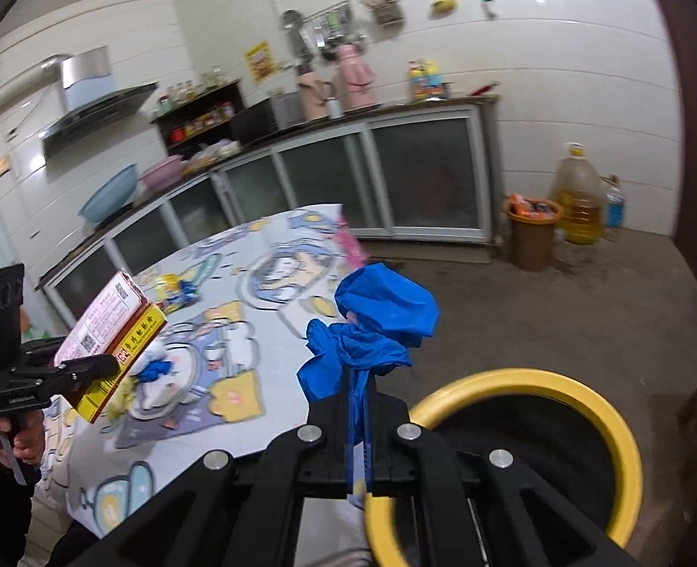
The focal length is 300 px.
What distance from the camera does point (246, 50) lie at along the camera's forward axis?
5.560 feet

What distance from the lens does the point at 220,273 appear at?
613mm

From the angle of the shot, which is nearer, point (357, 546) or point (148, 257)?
point (357, 546)

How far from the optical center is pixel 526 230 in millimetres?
1057

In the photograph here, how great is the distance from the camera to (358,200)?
1.439 meters

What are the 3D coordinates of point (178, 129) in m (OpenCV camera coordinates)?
(-1.438, -1.315, 1.997)

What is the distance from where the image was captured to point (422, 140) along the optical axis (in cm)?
109.8

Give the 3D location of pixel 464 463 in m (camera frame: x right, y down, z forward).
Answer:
(0.032, 0.050, 0.067)

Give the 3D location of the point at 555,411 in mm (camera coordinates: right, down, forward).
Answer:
(233, 141, 255)

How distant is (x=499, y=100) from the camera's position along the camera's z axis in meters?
1.219

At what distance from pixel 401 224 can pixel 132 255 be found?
1.595 metres

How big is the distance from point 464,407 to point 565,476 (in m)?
0.174

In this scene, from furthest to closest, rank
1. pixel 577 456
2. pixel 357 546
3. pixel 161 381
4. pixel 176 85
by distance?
pixel 176 85
pixel 161 381
pixel 577 456
pixel 357 546

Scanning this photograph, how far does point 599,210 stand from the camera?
1079 mm

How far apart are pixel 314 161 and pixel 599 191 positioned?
1.464 m

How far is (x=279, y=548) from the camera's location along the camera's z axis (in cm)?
3.9

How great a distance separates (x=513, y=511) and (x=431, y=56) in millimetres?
1809

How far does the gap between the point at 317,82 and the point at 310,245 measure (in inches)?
55.92

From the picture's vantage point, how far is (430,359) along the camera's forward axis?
3.076 feet

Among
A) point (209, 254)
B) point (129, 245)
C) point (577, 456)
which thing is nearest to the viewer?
point (577, 456)

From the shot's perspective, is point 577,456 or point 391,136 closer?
point 577,456

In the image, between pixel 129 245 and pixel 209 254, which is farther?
pixel 129 245

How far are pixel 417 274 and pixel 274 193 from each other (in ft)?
3.239
